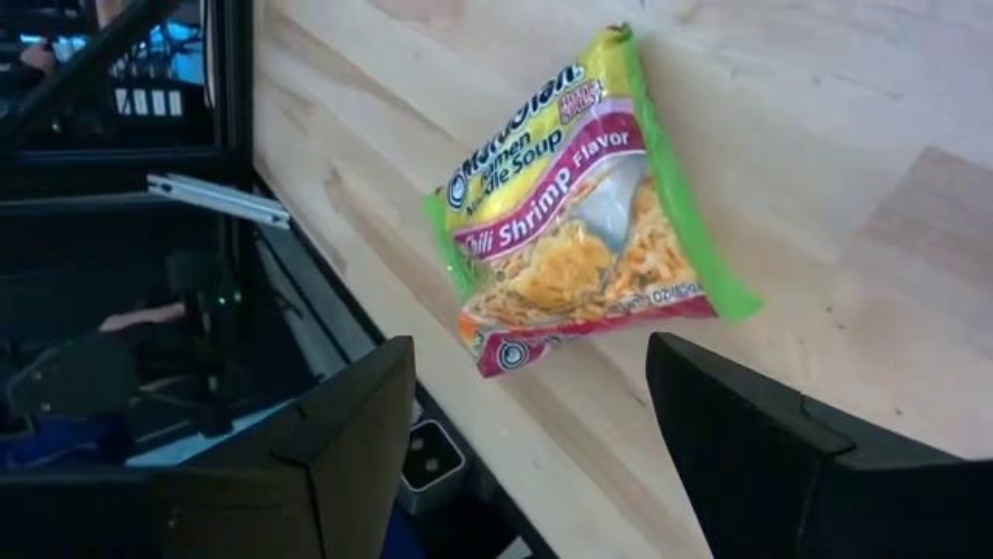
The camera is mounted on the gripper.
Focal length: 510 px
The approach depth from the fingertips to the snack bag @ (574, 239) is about 7.7 cm.
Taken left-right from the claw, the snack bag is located 1.8 cm to the right.
